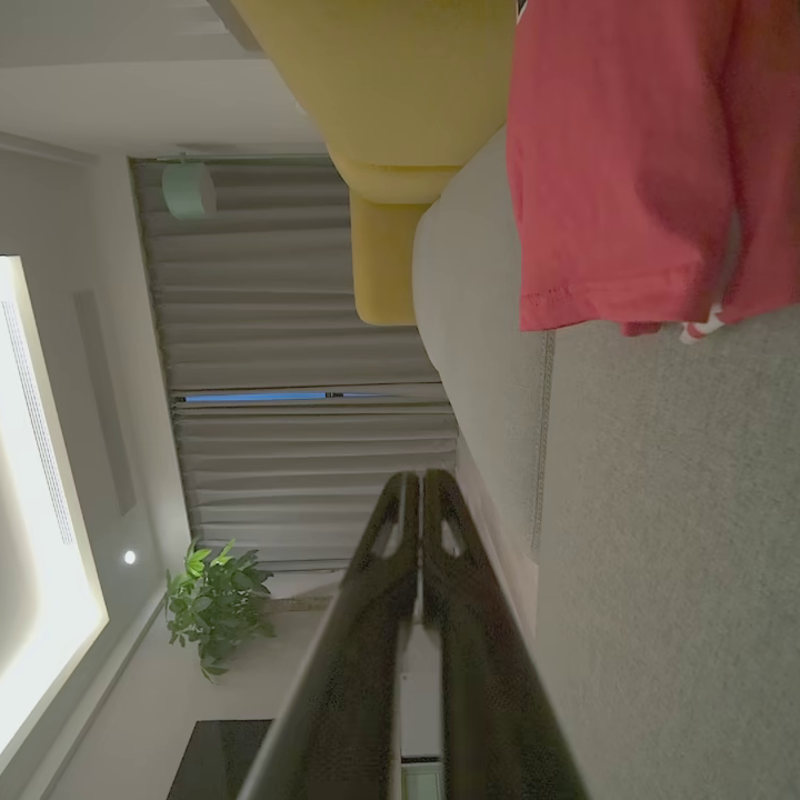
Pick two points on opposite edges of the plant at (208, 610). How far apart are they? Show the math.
Real size ≈ 71.1 cm
Endpoints: (170, 640), (262, 570)
Apparent size = √((262 - 170)² + (640 - 570)²) = 116 px
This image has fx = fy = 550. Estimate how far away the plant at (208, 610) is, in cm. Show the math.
Depth = focal length × real size / apparent size = 550 × 71.1 / 116 = 337.1 cm
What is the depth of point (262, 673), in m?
3.313
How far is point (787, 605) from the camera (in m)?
0.158
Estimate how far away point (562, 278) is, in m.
0.225
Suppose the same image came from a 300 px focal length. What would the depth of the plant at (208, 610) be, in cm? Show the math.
Depth = focal length × real size / apparent size = 300 × 71.1 / 116 = 183.9 cm
